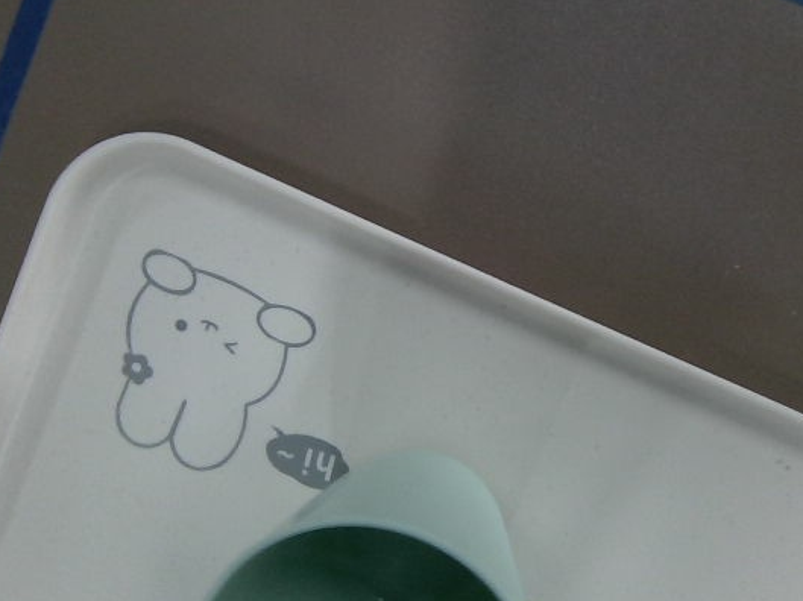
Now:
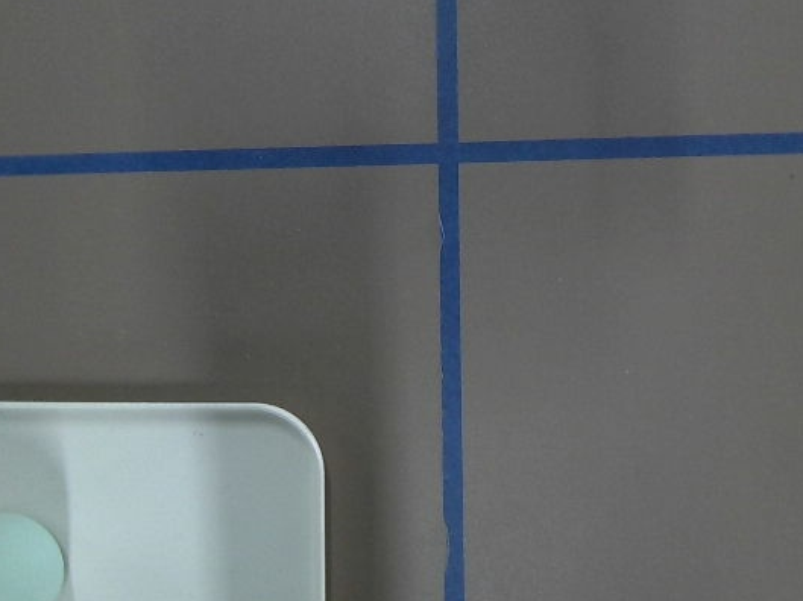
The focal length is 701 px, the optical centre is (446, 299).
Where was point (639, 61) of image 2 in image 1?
out of view
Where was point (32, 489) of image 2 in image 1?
[493, 438]
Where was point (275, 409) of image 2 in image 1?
out of view
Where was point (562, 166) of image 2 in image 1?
out of view
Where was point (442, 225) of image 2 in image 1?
out of view
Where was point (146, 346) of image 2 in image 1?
[763, 306]
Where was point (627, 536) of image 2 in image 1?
out of view
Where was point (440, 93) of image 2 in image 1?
out of view
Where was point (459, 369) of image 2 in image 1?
out of view
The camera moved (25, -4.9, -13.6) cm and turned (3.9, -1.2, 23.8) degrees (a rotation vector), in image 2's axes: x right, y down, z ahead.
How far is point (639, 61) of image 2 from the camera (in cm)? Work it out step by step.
Same point in image 1: out of view, so can't triangulate
Depth by eye ≈ 33.6 cm
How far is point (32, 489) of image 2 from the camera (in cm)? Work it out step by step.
Same point in image 1: (493, 438)
Lens distortion: small
With the camera's turn undone = (493, 438) rotated by (-3.9, 1.2, -23.8) degrees = (571, 453)
Disparity in x = 571 - 32 = 539 px
Pixels from centre = 571 - 446 = 125 px
Depth = (focal length × move right - pixels from centre × move ahead) / disparity = (701 × 25 - 125 × (-13.6)) / 539 = (17525 - (-1700)) / 539 = 19225 / 539 = 35.7 cm
